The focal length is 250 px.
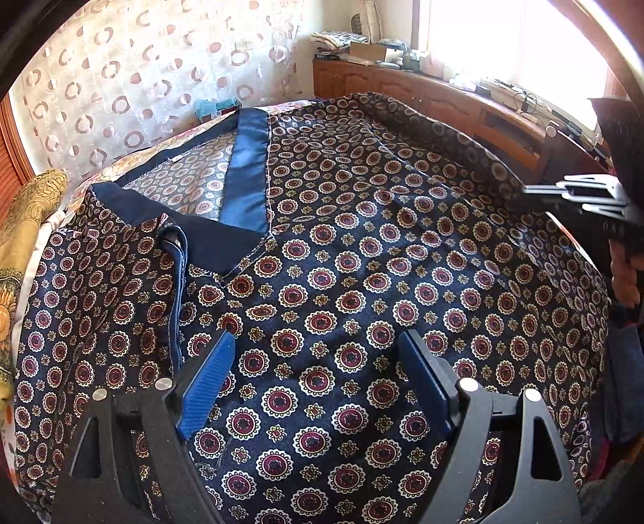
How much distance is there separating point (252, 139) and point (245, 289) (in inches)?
6.99

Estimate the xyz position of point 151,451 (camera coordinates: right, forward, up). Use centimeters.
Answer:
(-4.2, 4.0, -4.6)

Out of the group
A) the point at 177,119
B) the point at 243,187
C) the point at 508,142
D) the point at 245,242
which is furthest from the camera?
the point at 177,119

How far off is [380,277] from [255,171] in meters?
0.141

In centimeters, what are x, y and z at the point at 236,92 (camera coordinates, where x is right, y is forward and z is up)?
(-59.1, 143.6, 132.2)

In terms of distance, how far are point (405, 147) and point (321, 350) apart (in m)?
0.218

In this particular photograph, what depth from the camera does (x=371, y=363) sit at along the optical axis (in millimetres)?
107

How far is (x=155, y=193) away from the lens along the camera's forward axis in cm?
19.7

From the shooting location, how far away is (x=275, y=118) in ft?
0.832

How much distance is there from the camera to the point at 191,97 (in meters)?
1.305

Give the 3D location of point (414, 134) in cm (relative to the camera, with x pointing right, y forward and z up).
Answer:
(11.1, 23.0, 15.1)

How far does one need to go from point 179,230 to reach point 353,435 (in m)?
0.153

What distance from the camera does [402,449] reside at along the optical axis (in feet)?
0.270

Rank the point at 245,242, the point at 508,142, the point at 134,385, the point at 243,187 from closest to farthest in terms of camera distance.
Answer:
the point at 134,385 → the point at 245,242 → the point at 243,187 → the point at 508,142

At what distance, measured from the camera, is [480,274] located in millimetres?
134

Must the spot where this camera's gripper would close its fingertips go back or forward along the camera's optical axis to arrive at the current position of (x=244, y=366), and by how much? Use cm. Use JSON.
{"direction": "back", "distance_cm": 2.5}

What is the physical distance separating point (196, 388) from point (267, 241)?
97 mm

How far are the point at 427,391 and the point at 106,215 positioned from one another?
279mm

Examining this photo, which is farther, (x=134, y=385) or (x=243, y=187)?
(x=243, y=187)

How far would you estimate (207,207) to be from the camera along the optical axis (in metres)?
0.167

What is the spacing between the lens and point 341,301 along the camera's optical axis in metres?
0.125

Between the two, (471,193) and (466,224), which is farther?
(471,193)

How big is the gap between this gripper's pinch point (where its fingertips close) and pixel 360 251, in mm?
55

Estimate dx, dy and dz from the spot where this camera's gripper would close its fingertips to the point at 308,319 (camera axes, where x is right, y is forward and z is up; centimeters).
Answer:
(-0.3, -1.1, 1.0)

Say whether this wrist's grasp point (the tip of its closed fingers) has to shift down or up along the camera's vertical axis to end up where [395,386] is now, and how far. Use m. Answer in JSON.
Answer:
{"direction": "down", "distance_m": 0.019}

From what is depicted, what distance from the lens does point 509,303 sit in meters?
0.120

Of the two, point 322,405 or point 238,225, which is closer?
point 322,405
